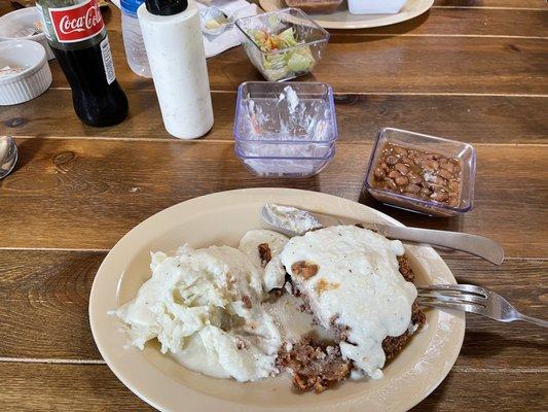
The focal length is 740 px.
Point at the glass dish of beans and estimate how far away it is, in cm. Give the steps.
Pixel: (422, 173)
Endpoints: (369, 160), (473, 185)
Size in the image = √((473 - 369)² + (185 - 160)²) = 107 px
Real size ≈ 10.4 cm
Distance from the camera = focal length · real size / size in the image = 740 · 10.4 / 107 = 71.9 cm
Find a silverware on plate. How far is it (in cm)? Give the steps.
Pixel: (394, 232)
Endpoints: (262, 213), (503, 250)
Size in the image = √((503 - 262)² + (250 - 213)²) = 244 px
Real size ≈ 21.8 cm
Distance from the camera = focal length · real size / size in the image = 740 · 21.8 / 244 = 66.1 cm
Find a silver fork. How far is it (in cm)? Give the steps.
Pixel: (473, 302)
Endpoints: (416, 288), (547, 321)
Size in the image = √((547 - 416)² + (321 - 288)²) = 135 px
Real size ≈ 11.3 cm
Distance from the camera = focal length · real size / size in the image = 740 · 11.3 / 135 = 61.9 cm
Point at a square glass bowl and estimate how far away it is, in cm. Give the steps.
Pixel: (429, 148)
Endpoints: (371, 157), (473, 185)
Size in the image = √((473 - 371)² + (185 - 157)²) = 106 px
Real size ≈ 10.5 cm
Distance from the camera = focal length · real size / size in the image = 740 · 10.5 / 106 = 73.3 cm
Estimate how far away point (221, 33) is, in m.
0.939
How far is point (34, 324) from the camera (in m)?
0.641
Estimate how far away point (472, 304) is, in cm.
61.9
